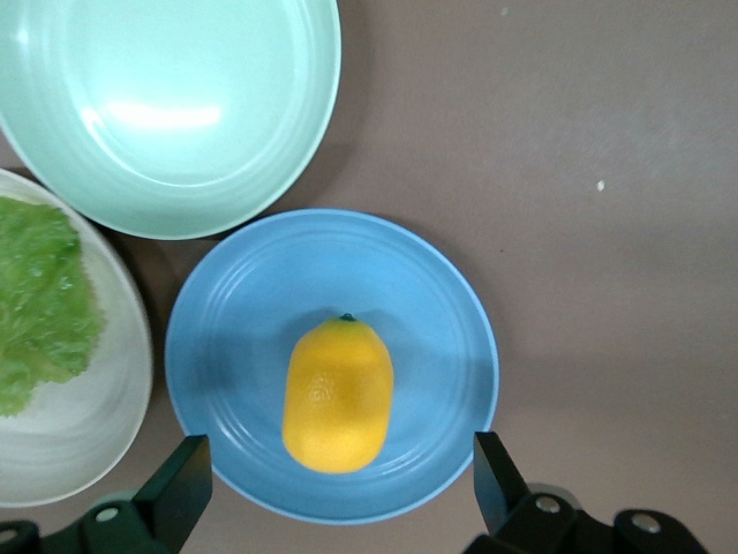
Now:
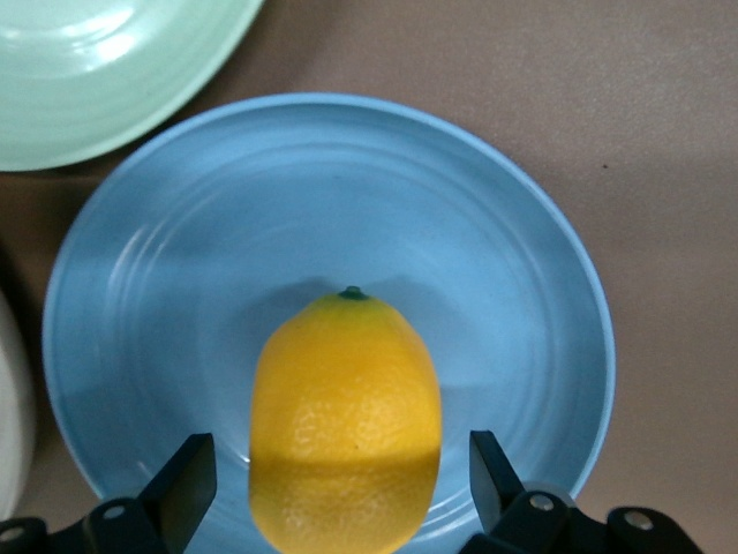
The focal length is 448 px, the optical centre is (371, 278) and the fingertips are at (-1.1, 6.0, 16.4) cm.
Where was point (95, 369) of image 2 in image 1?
[191, 355]
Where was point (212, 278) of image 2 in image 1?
[265, 304]
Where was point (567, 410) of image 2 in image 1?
[476, 396]
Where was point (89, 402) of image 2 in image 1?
[185, 375]
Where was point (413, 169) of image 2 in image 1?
[387, 248]
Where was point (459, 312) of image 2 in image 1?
[412, 332]
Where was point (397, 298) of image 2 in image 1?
[374, 321]
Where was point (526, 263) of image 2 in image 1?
[452, 306]
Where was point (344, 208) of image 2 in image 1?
[346, 267]
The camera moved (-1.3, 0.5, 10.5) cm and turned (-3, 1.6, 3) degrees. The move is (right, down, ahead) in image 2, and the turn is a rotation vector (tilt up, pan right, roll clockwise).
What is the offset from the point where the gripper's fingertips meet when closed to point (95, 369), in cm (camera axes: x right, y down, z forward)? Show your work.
Same point in image 1: (191, 355)
Lens distortion: small
With the camera's turn undone = (191, 355) rotated by (3, -1.6, -3) degrees = (182, 341)
Parallax in x = 182 - 95 = 87 px
Pixels from centre = 182 - 371 = -189 px
Depth = (focal length * move right - pixels from centre * move ahead) / parallax = (448 * (-1.3) - (-189) * 10.5) / 87 = (-582.4 - (-1984.5)) / 87 = 1402.1 / 87 = 16.1 cm
Right of the camera ~ -10.1 cm
Down from the camera ~ 3.3 cm
From the fingertips = (right, down, depth) - fingertips = (-10.1, 3.3, 16.1) - (-1.1, 6.0, 16.4) = (-9.0, -2.7, -0.3) cm
Between the fingers? no
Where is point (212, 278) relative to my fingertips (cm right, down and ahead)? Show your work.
Same point in image 1: (265, 304)
Lens distortion: small
With the camera's turn undone = (265, 304) rotated by (3, -1.6, -3) degrees = (253, 286)
Parallax in x = 253 - 212 = 41 px
Pixels from centre = 253 - 371 = -118 px
Depth = (focal length * move right - pixels from centre * move ahead) / parallax = (448 * (-1.3) - (-118) * 10.5) / 41 = (-582.4 - (-1239)) / 41 = 656.6 / 41 = 16.0 cm
Right of the camera = (x - centre x) * depth / focal length = (212 - 371) * 16.0 / 448 = -5.7 cm
Down from the camera = (y - centre y) * depth / focal length = (278 - 278) * 16.0 / 448 = 0.0 cm
From the fingertips = (right, down, depth) - fingertips = (-5.7, 0.0, 16.0) - (-1.1, 6.0, 16.4) = (-4.6, -6.0, -0.4) cm
Between the fingers? no
